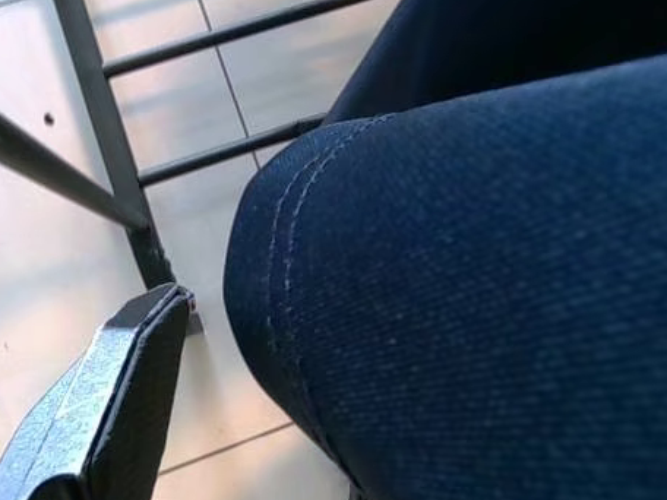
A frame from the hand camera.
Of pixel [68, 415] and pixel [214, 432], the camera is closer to pixel [68, 415].
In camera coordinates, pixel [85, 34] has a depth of 64.7 centimetres.
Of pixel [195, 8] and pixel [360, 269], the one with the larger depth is pixel [195, 8].
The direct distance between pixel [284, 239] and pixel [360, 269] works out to 2.5 centimetres.
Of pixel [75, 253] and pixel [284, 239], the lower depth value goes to pixel [284, 239].
